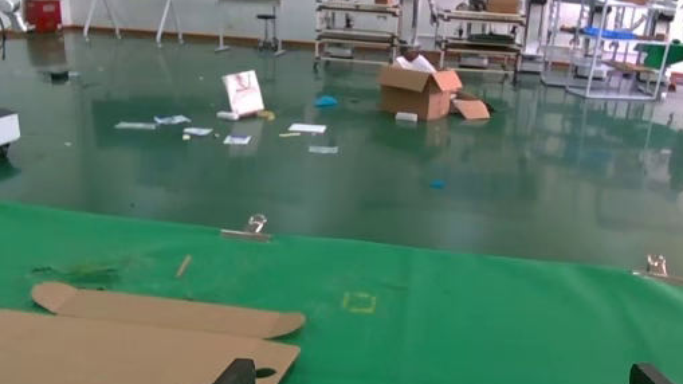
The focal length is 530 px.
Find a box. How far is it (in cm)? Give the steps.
Location: (409, 91)
Endpoints: (380, 90), (450, 96)
Span in the image = sqrt((450 - 380)^2 + (96 - 90)^2) = 70 px
Actual span: about 59.3 cm
Distance = focal length * actual span / span in the image = 530 * 59.3 / 70 = 449.0 cm
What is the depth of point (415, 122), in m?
4.424
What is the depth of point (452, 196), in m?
3.015
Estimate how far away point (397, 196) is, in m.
2.949
